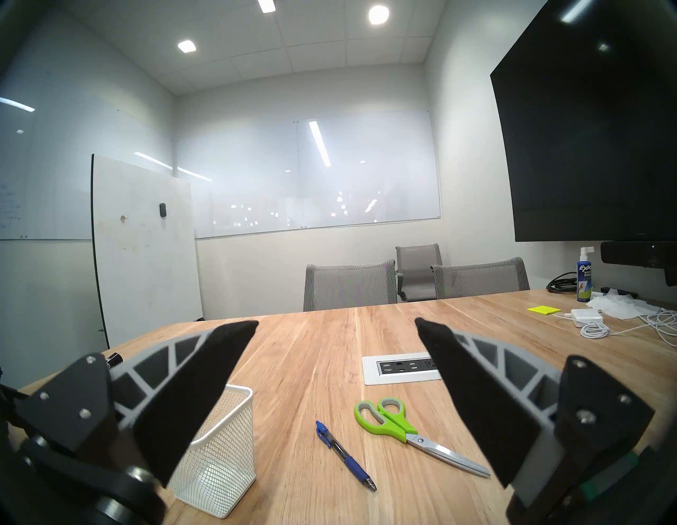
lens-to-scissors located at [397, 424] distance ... 13 inches
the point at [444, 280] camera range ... 44 inches
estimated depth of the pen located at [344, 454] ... 11 inches
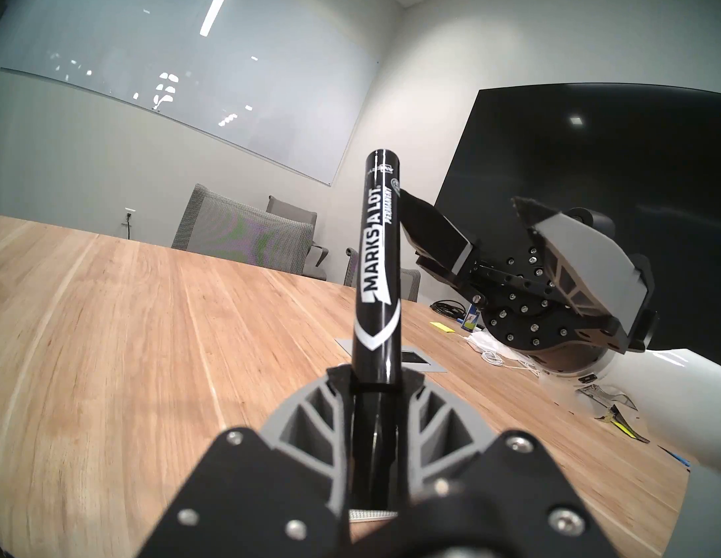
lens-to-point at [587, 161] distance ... 44 inches
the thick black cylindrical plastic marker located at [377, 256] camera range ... 5 inches
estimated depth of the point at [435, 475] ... 3 inches
